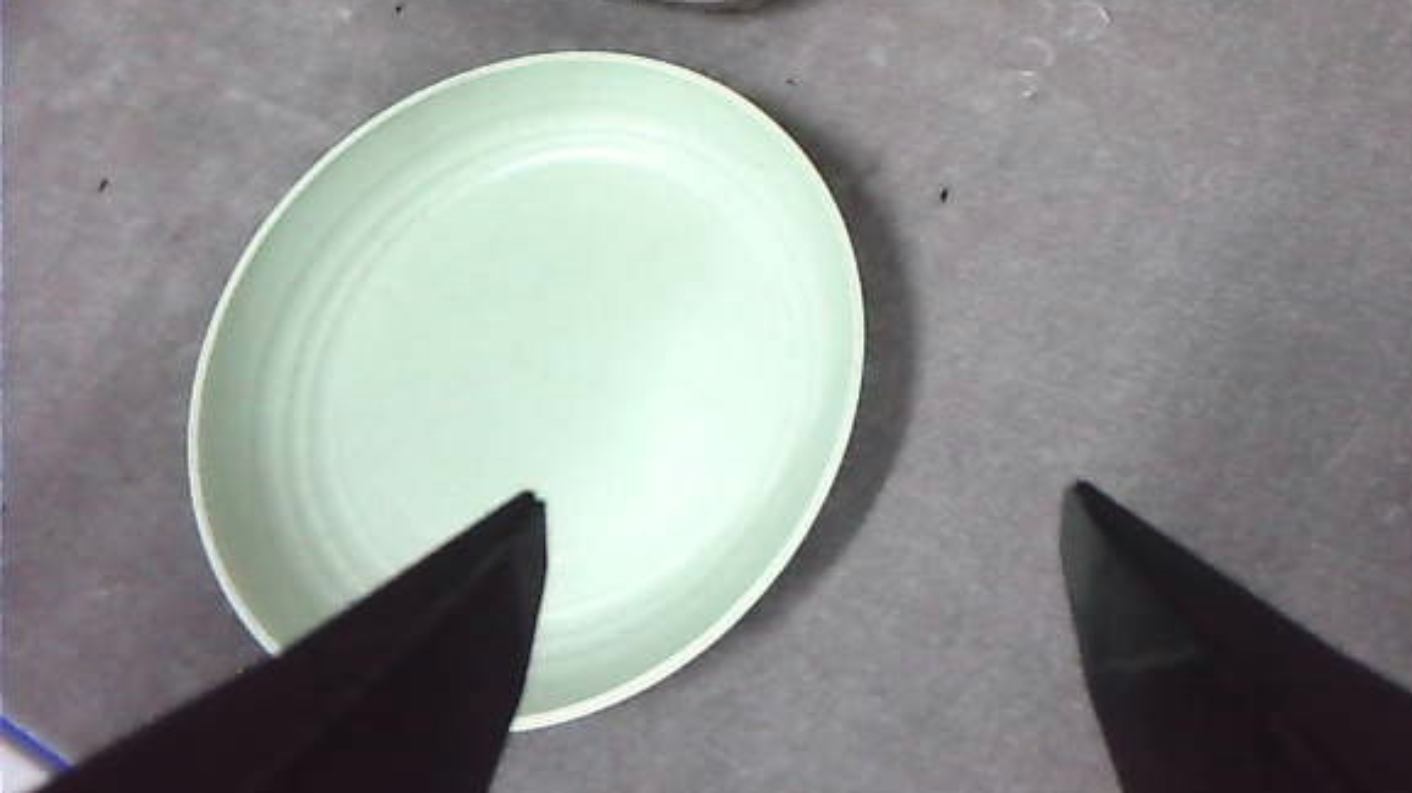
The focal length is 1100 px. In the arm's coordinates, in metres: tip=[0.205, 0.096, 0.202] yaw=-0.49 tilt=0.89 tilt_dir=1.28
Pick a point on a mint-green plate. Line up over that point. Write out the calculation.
Mint-green plate: at (527, 358)
Spot straight below the gripper: (964, 710)
Offset right in the picture ≈ -0.127 m
Offset up in the picture ≈ 0.100 m
Picture right, in the arm's axes = (cos(yaw), sin(yaw)) = (cos(-0.49), sin(-0.49)) = (0.882, -0.471)
Picture up, in the arm's axes = (-sin(yaw), cos(yaw)) = (0.471, 0.882)
Move = offset right × picture right + offset up × picture up = -0.127 × (0.882, -0.471) + 0.100 × (0.471, 0.882) = (-0.065, 0.148) m
New position = tip + move = (0.205, 0.096) + (-0.065, 0.148) = (0.140, 0.244) m
Length of the move = √((-0.065)² + 0.148²) = 0.162 m
Already lined up (within 0.02 m)? 0.162 ≥ 0.02, so no
